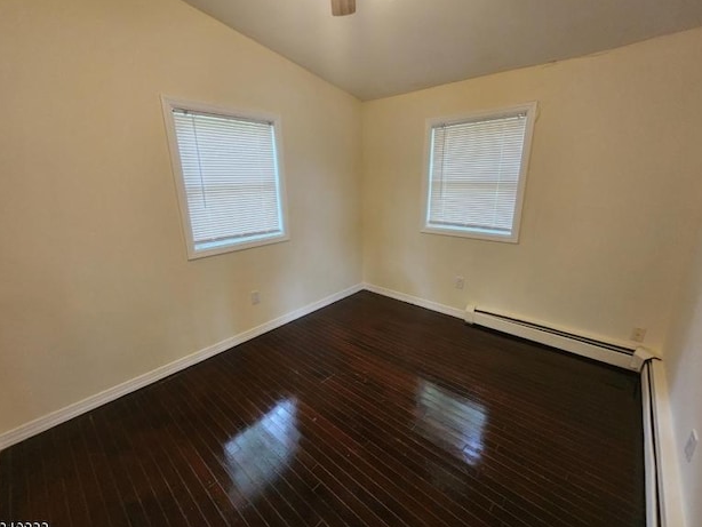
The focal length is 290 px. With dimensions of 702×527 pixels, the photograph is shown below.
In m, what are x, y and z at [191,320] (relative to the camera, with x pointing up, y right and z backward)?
(-0.47, -1.32, -2.43)

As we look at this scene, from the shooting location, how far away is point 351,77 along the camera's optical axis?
9.64 feet

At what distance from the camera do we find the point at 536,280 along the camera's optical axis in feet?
8.76

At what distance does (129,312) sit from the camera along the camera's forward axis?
6.90 ft

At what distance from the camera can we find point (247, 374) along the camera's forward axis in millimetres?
2337

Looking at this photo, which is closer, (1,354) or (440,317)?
(1,354)

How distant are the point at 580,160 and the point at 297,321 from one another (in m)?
2.90

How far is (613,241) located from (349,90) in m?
2.84

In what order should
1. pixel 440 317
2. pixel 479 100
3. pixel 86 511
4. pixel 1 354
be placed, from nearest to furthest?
pixel 86 511
pixel 1 354
pixel 479 100
pixel 440 317

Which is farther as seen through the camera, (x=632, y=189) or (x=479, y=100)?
(x=479, y=100)

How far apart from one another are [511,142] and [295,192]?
205 cm

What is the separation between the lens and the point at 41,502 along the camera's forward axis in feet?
4.63

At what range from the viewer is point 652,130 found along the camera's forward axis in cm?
199

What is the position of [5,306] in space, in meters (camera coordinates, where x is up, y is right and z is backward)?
(-0.24, -1.93, -1.65)

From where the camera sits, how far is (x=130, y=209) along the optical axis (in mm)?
1998

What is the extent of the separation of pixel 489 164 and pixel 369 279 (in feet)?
6.61

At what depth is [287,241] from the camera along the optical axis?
3.03m

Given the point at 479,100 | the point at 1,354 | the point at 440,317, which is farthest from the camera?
the point at 440,317

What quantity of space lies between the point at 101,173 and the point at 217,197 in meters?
0.76

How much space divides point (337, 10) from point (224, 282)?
2104 mm

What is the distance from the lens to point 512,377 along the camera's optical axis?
7.39 feet

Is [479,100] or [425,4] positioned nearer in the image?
[425,4]

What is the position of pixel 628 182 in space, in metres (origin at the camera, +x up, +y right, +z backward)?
(0.59, 2.00, -2.12)
